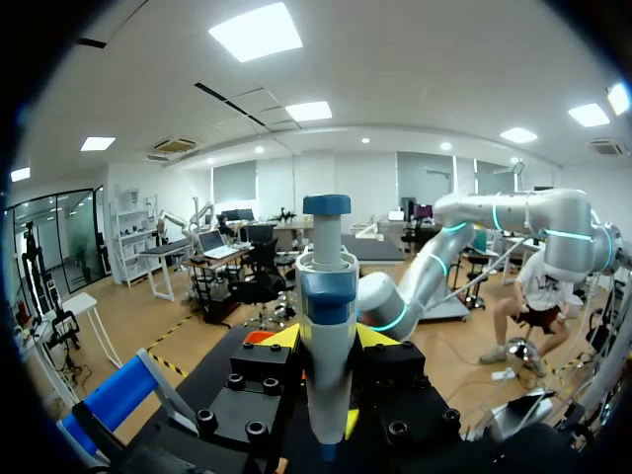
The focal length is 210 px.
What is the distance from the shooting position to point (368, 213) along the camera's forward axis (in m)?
5.04

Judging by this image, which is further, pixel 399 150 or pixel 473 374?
pixel 399 150

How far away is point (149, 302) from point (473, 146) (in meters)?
6.65

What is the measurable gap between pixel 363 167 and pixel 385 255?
3595 millimetres

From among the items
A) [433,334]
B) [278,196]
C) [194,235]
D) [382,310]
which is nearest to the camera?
[382,310]

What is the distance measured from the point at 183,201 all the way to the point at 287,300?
444.7cm

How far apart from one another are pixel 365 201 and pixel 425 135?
2.21 m

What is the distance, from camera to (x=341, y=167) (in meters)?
4.90

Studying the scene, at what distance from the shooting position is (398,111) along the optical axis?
251.4cm

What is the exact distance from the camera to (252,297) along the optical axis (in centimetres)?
169.9

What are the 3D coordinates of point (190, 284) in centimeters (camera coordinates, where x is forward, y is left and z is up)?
(306.2, 236.3, -66.4)

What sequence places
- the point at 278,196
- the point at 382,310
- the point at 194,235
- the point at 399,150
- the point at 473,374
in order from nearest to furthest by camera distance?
the point at 382,310 → the point at 473,374 → the point at 194,235 → the point at 399,150 → the point at 278,196

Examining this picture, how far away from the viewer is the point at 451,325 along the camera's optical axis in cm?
183.1

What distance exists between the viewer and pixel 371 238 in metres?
2.64

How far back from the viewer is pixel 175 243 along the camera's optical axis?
2.88m

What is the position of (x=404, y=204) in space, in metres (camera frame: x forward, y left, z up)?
(4.873, -1.938, 1.035)

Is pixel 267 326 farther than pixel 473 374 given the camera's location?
Yes

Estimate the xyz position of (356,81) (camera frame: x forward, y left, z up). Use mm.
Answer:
(1781, -344, 1839)

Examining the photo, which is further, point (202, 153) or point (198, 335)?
point (202, 153)

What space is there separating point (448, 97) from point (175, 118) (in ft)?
11.86

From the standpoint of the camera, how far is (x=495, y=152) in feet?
10.77

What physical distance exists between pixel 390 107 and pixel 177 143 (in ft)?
12.07

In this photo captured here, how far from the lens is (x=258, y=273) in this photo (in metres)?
1.72
